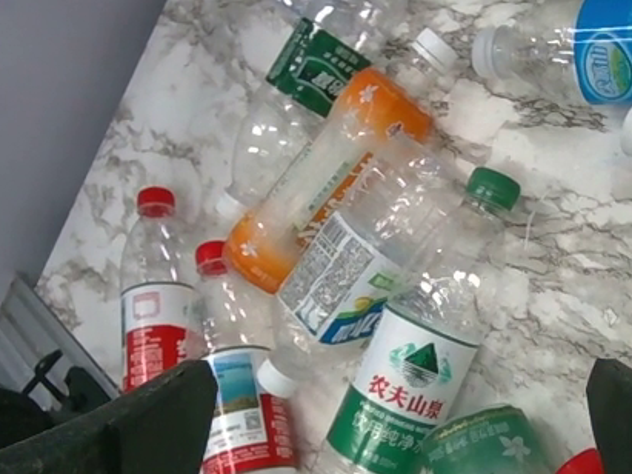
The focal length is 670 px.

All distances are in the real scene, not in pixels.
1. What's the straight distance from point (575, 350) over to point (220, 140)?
40.1 cm.
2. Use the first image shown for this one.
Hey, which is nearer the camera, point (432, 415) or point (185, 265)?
Point (432, 415).
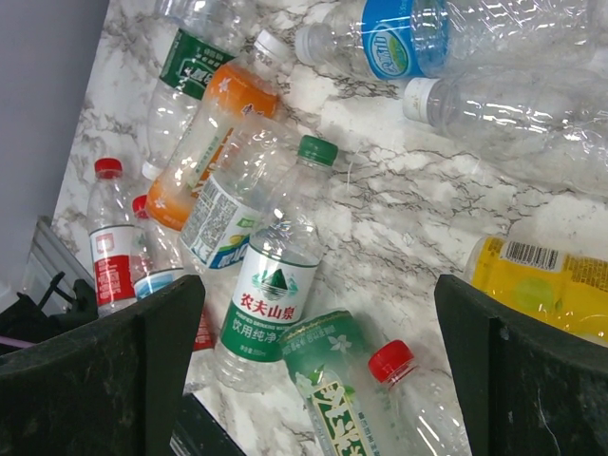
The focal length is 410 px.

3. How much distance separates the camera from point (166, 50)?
55.1 cm.
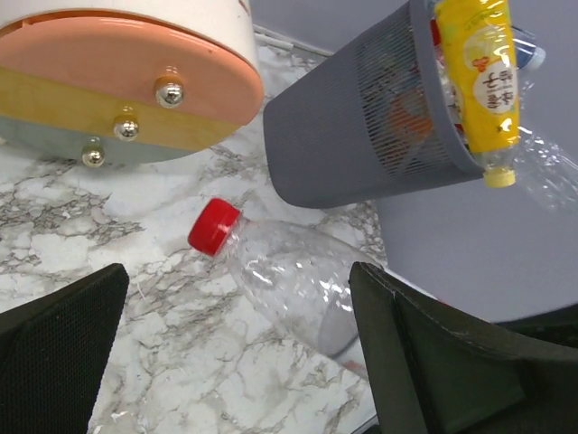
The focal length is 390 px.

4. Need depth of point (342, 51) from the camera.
57.0 cm.
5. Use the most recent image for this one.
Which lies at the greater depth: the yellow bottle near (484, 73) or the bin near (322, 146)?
The bin.
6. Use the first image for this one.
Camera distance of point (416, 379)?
37.6 cm.
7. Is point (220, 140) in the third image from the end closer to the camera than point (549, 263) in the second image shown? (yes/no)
No.
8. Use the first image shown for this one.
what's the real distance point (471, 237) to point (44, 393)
50.7 cm.
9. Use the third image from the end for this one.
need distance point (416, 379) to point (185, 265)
28.8 cm.
